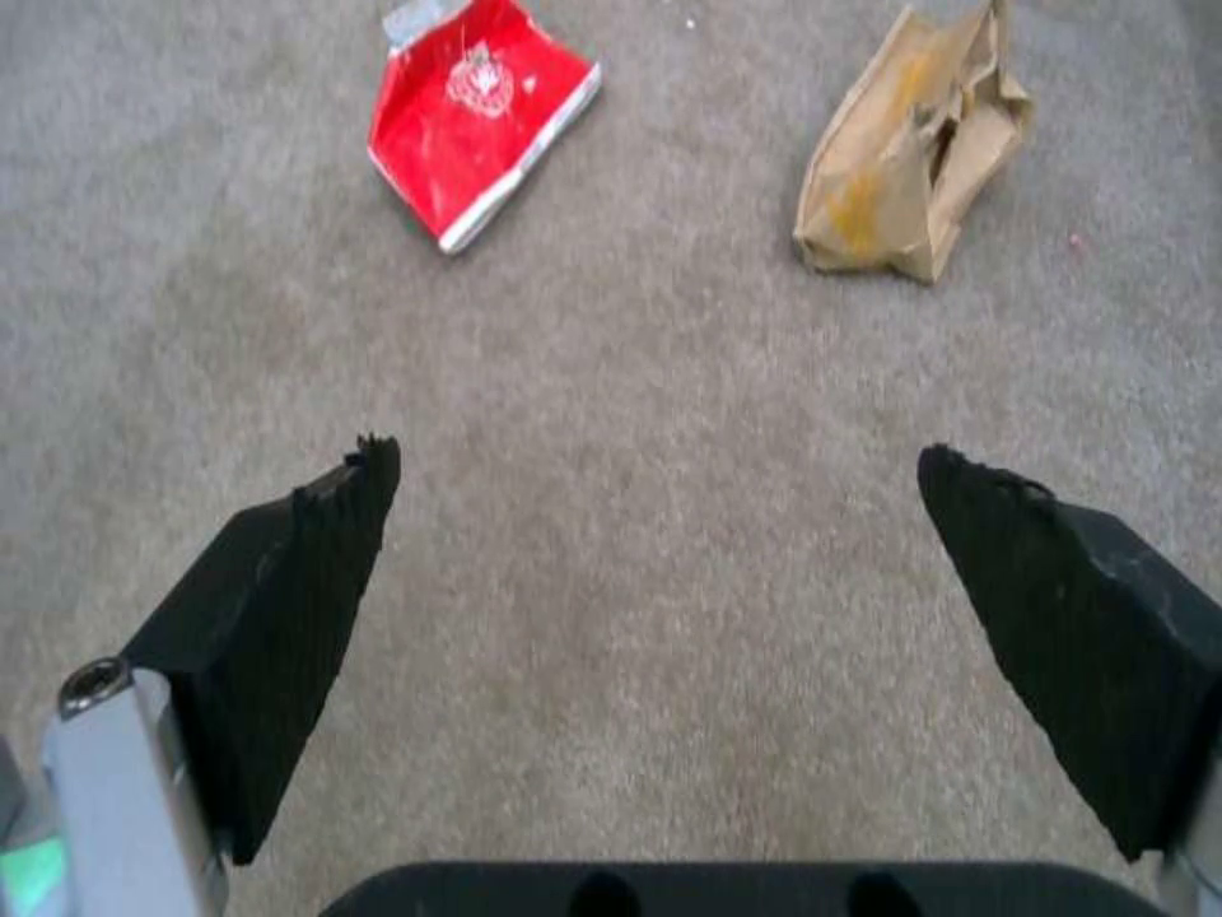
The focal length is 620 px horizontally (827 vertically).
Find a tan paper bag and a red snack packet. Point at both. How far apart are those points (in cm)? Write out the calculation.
Tan paper bag: pixel (910, 164), depth: about 33.7 cm
Red snack packet: pixel (479, 115), depth: about 37.7 cm
Difference across the image: about 24.7 cm
Depth difference = 37.7 - 33.7 = 4.0 cm
Total distance = sqrt(difference across the image^2 + depth difference^2) = sqrt(24.7^2 + 4.0^2) = 25.0 cm
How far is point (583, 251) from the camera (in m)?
0.378
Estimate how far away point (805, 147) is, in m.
0.431
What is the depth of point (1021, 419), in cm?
34.7
